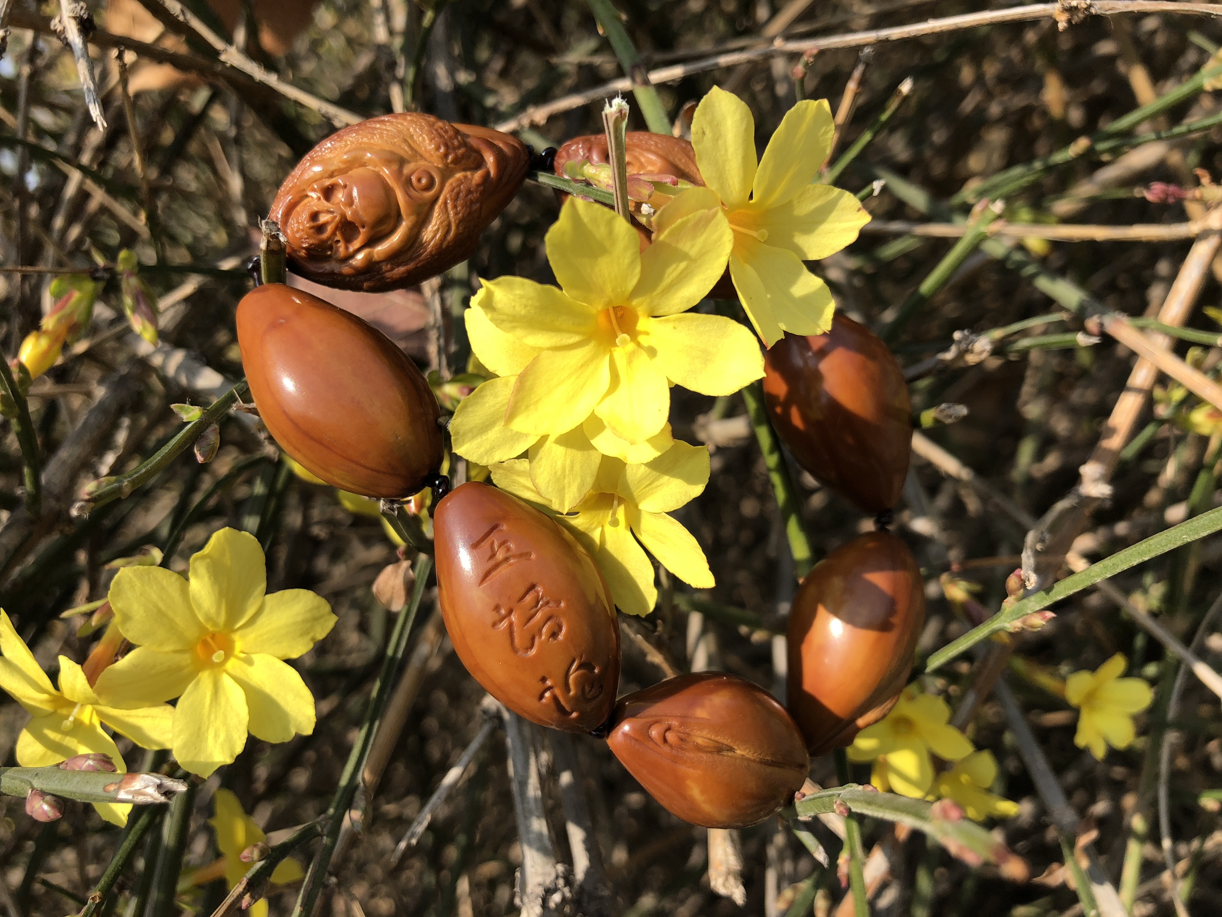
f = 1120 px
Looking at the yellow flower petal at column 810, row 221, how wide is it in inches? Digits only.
0.3
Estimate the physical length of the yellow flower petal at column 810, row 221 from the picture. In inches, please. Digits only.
0.5
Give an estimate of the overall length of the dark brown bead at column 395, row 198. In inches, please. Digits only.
0.9
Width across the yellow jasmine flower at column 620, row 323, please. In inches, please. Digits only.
0.9
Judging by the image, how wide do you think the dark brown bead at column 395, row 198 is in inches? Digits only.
0.6
